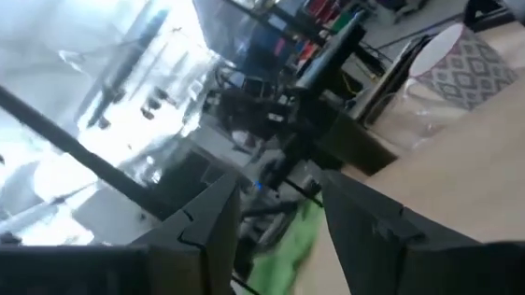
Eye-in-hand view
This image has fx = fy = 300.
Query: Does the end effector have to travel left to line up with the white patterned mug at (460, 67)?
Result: no
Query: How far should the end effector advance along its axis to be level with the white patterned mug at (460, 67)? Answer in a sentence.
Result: Projected onto the approach axis, the distance from the fingertips to the white patterned mug at (460, 67) comes to 269 mm.
